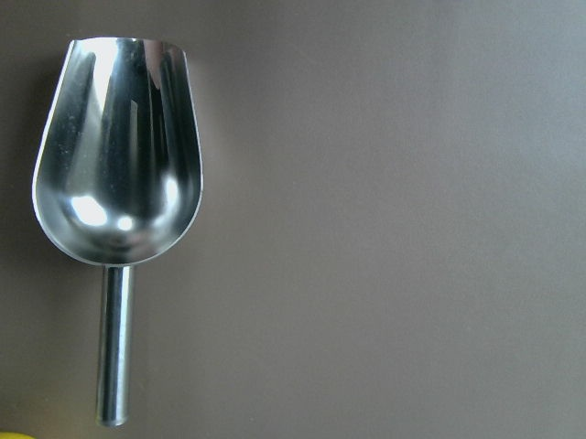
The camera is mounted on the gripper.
Estimate how far from the lens point (566, 272) is. (in millimeters) Answer in a sentence.
It's roughly 325 mm from the lens.

Estimate how far from the lens point (94, 196) is. (in millimeters) Answer in a sentence.
It's roughly 267 mm from the lens.

Estimate how far from the lens point (397, 419) is. (in millimeters) Answer in a sentence.
It's roughly 325 mm from the lens.

Estimate how far from the lens point (157, 112) is. (in millimeters) Answer in a sentence.
It's roughly 274 mm from the lens.

Estimate how far from the lens point (255, 57) is. (in millimeters) Answer in a sentence.
It's roughly 288 mm from the lens.

Estimate how far from the lens point (564, 149) is. (in millimeters) Answer in a sentence.
It's roughly 314 mm from the lens.

distance point (157, 112) and point (397, 419)
(in millimeters) Tell me briefly.
roughly 284 mm

